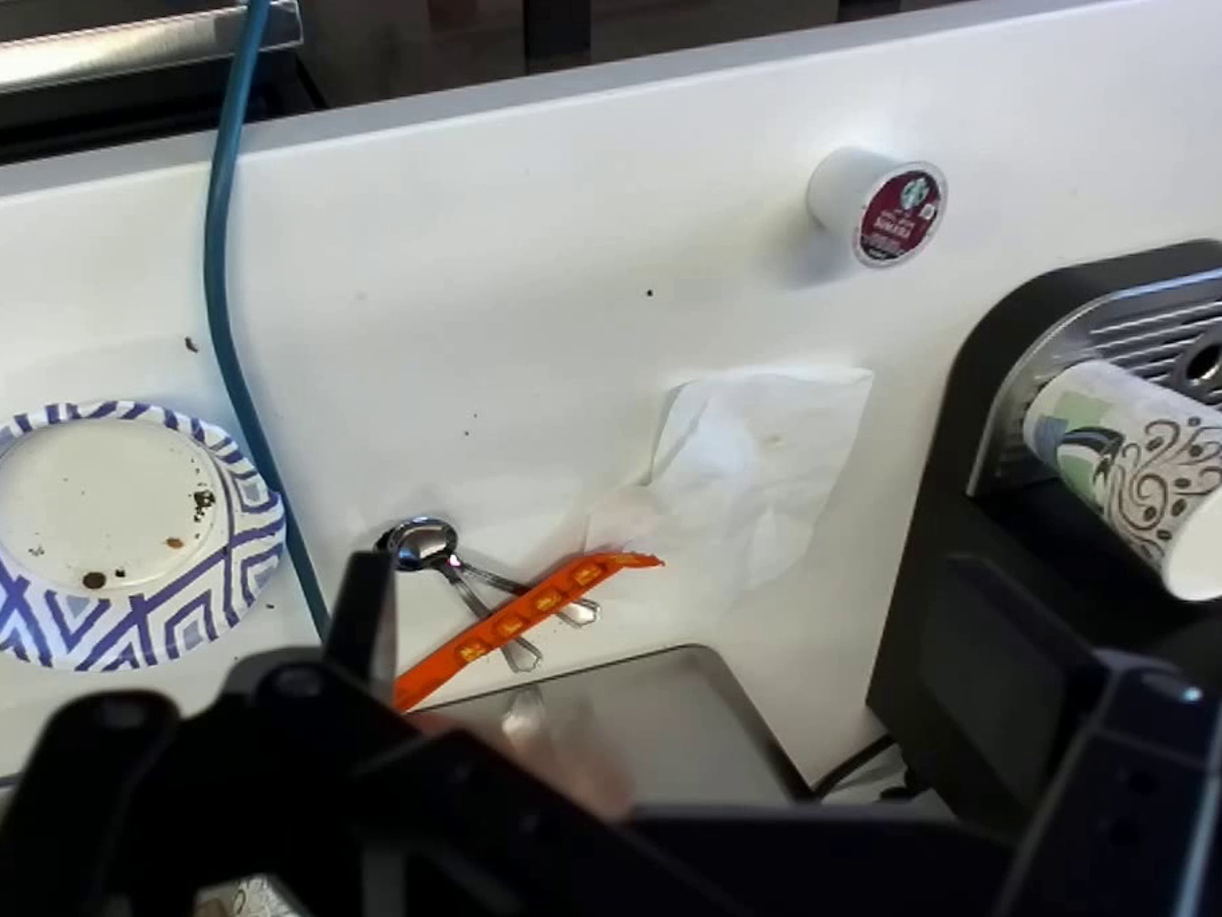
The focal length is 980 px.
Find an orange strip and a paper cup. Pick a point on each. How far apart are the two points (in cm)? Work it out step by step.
Orange strip: pixel (587, 567), depth ≈ 55.5 cm
Paper cup: pixel (1194, 484), depth ≈ 45.1 cm
Offset across the image ≈ 27.0 cm
Depth offset = 55.5 - 45.1 = 10.4 cm
Straight-line distance = √(offset across the image² + depth offset²) = √(27.0² + 10.4²) = 28.9 cm
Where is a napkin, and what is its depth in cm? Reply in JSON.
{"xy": [760, 426], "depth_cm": 54.1}
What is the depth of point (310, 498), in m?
0.49
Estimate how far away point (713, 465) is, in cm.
54.4
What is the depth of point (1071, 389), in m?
0.52
